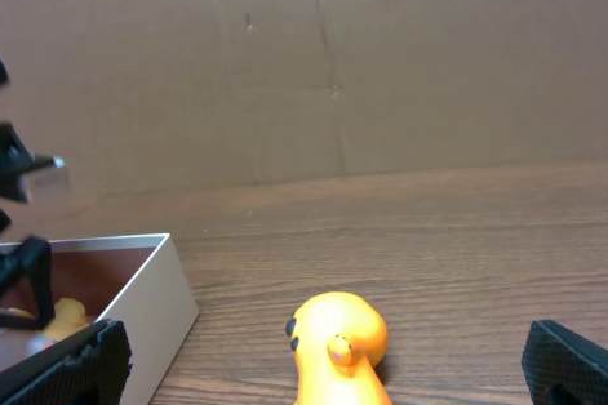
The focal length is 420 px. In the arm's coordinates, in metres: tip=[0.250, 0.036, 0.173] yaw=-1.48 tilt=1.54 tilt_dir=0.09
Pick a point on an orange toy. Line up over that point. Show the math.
Orange toy: at (337, 328)
Spot straight below the gripper: below the image
Gap right in the image: about -0.009 m
Gap up in the image: about 0.139 m
Image right, in the arm's axes = (cos(yaw), sin(yaw)) = (cos(-1.48), sin(-1.48)) = (0.091, -0.996)
Image up, in the arm's axes = (-sin(yaw), cos(yaw)) = (0.996, 0.091)
Move = gap right * image right + gap up * image up = -0.009 * (0.091, -0.996) + 0.139 * (0.996, 0.091) = (0.138, 0.022) m
New position = tip + move = (0.250, 0.036) + (0.138, 0.022) = (0.388, 0.058) m
Distance to move = sqrt(0.138^2 + 0.022^2) = 0.140 m
Lined up to begin with (within 0.02 m)? 0.140 >= 0.02, so no
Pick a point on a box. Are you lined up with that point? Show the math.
Box: at (119, 272)
Spot straight below the gripper: below the image
Gap right in the image: about -0.207 m
Gap up in the image: about 0.239 m
Image right, in the arm's axes = (cos(yaw), sin(yaw)) = (cos(-1.48), sin(-1.48)) = (0.091, -0.996)
Image up, in the arm's axes = (-sin(yaw), cos(yaw)) = (0.996, 0.091)
Move = gap right * image right + gap up * image up = -0.207 * (0.091, -0.996) + 0.239 * (0.996, 0.091) = (0.219, 0.228) m
New position = tip + move = (0.250, 0.036) + (0.219, 0.228) = (0.469, 0.264) m
Distance to move = sqrt(0.219^2 + 0.228^2) = 0.316 m
Lined up (within 0.02 m)? 0.316 >= 0.02, so no
